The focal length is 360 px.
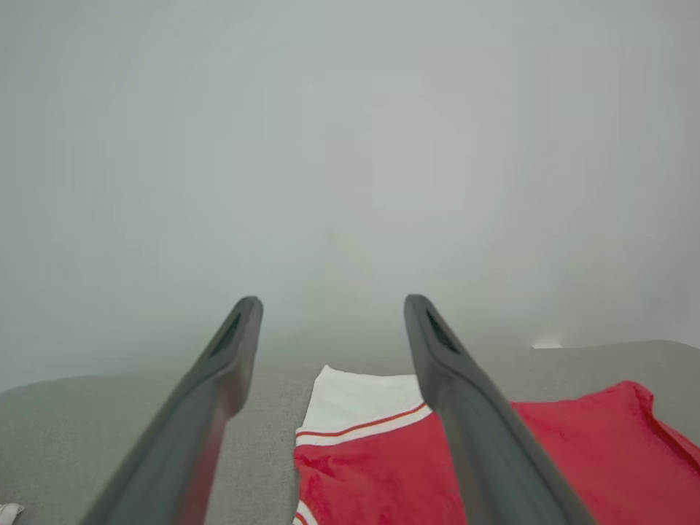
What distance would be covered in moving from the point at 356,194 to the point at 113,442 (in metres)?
0.442

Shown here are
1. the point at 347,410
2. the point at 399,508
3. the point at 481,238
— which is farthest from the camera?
the point at 481,238

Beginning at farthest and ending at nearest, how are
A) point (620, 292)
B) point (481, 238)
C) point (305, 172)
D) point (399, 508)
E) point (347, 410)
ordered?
point (620, 292) → point (481, 238) → point (305, 172) → point (347, 410) → point (399, 508)

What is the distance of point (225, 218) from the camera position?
0.545 m

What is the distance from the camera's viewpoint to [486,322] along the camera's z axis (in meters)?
0.757

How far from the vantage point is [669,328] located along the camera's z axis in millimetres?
904

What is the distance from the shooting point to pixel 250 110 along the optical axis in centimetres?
49.3

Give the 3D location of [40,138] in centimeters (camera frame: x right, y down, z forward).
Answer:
(-41.7, -16.7, 44.4)

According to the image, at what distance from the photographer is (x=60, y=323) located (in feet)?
1.814

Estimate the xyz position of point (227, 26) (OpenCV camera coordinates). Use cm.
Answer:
(-15.9, -30.7, 44.6)

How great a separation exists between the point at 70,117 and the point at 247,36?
0.851ft

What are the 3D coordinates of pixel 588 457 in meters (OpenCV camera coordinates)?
(0.221, 0.182, 0.348)

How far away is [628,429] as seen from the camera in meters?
0.400

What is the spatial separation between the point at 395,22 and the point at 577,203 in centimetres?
46.1

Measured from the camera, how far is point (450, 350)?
3.36 inches

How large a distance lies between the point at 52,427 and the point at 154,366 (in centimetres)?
32.8

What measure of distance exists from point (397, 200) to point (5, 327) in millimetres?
671

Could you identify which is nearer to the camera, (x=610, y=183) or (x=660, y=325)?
(x=610, y=183)

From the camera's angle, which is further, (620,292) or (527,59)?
(620,292)

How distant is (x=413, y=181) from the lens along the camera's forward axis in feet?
1.948

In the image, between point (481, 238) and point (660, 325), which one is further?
point (660, 325)

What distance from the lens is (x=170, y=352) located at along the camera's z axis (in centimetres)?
62.0

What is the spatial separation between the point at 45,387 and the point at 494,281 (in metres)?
0.704
